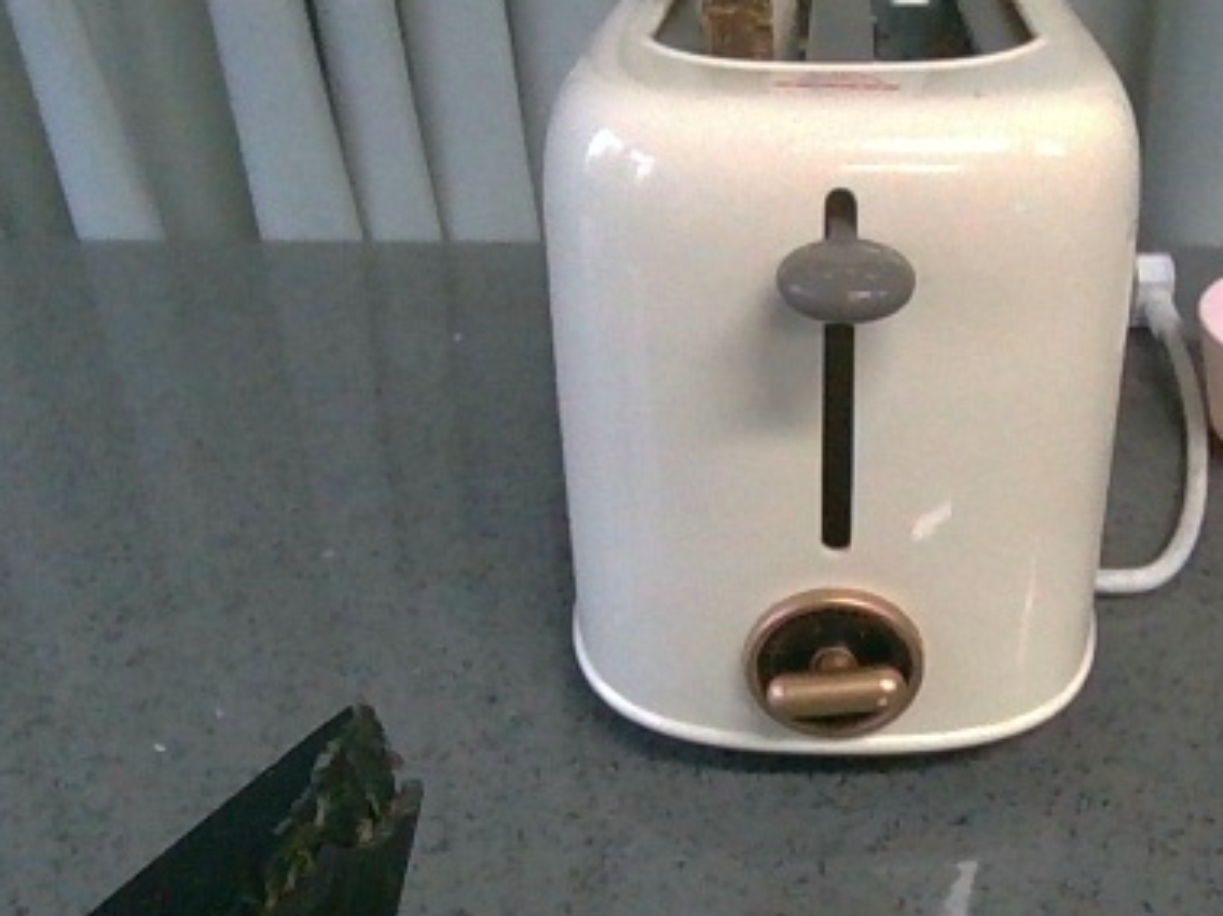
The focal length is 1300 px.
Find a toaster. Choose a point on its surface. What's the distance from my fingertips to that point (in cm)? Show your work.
Where the fingertips would meet: pixel (908, 724), depth ~ 10.2 cm
Toaster: pixel (842, 263), depth ~ 22.0 cm
Forward = object depth - fingertip depth = 22.0 - 10.2 = 11.8 cm
Right of the fingertips ~ -0.1 cm
Down from the fingertips ~ -5.3 cm
Distance = sqrt(forward**2 + right**2 + down**2) = sqrt(11.8**2 + (-0.1)**2 + (-5.3)**2) = 12.9 cm
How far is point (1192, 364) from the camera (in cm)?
48.4
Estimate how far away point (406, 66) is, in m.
0.582
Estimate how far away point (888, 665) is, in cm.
27.7
